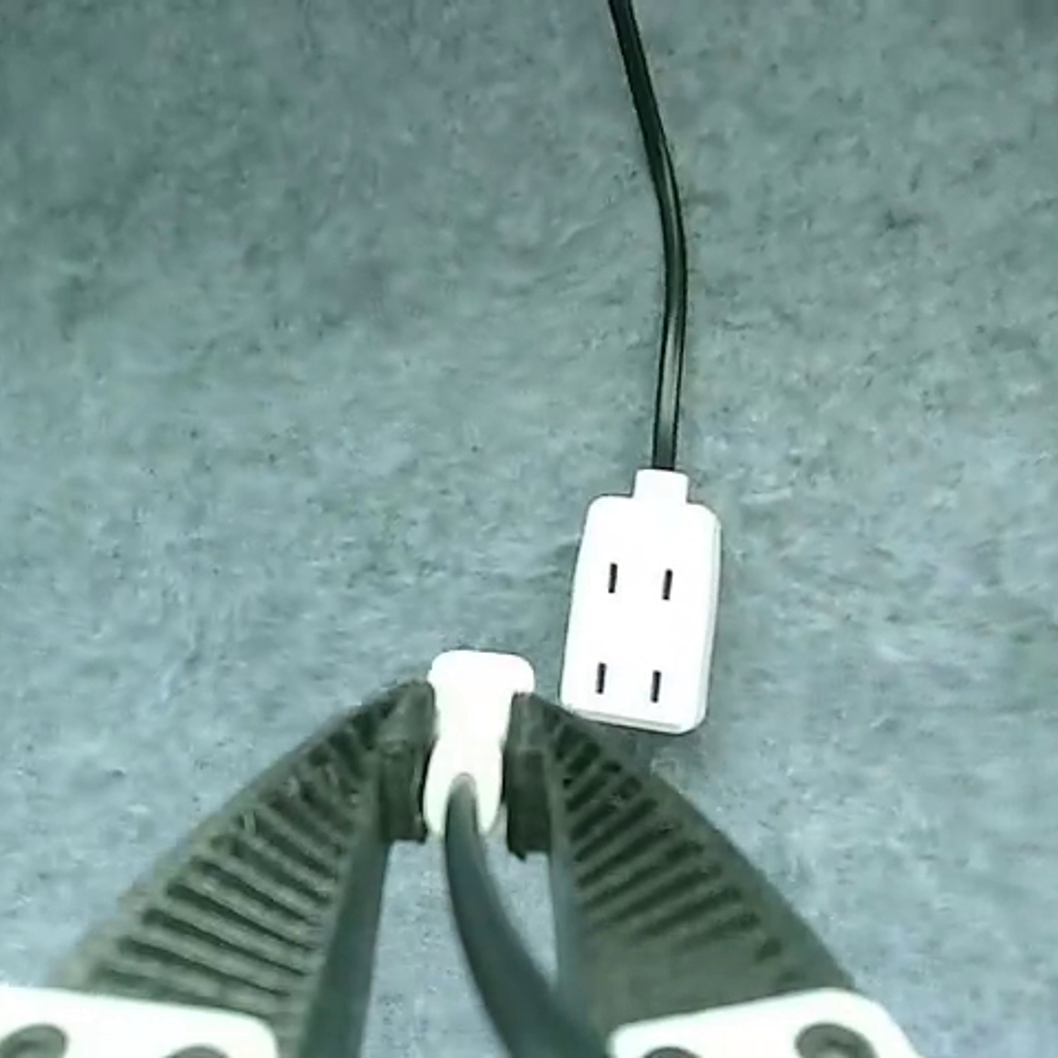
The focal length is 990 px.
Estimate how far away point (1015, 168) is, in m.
0.222
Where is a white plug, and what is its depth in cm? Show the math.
Position in the image: (642, 622)
Edge pixels: (630, 727), (657, 470)
Span in pixels = √((657 - 630)² + (727 - 470)²) = 258 px
True span ≈ 5.6 cm
Distance = focal length · true span / span in pixels = 990 · 5.6 / 258 = 21.5 cm
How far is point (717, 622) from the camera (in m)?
0.226
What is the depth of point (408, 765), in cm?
11.6
